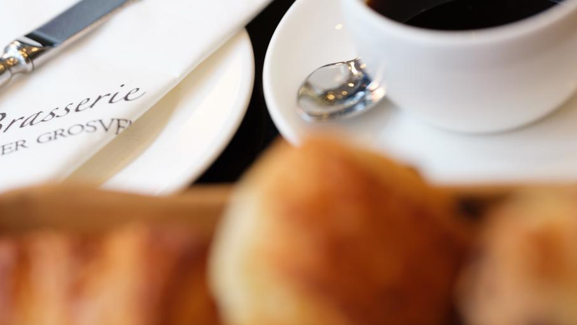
At what distance from the camera does the silver spoon appear? Use inches. Answer in JSON.
Answer:
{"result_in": 17.7}
